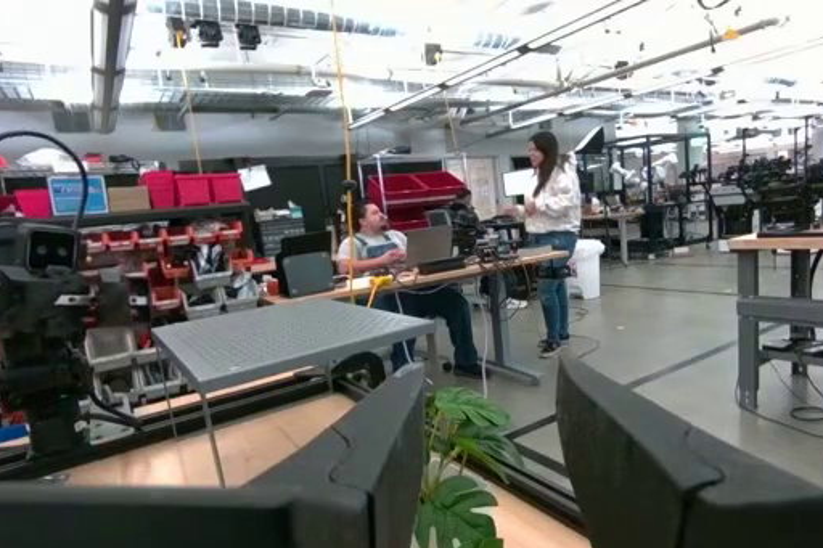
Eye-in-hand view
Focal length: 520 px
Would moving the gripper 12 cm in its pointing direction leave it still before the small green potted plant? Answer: yes
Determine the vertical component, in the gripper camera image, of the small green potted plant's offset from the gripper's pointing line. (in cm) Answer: 16.0 down
